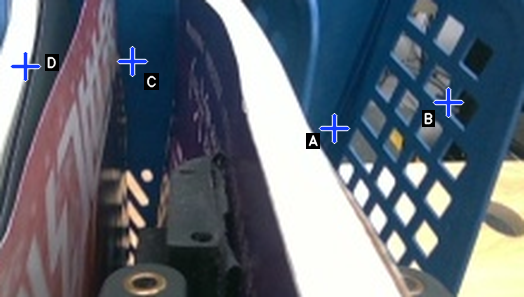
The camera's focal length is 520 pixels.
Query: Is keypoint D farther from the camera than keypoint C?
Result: No
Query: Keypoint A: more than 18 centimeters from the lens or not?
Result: Yes
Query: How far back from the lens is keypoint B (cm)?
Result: Approx. 22.1 centimeters
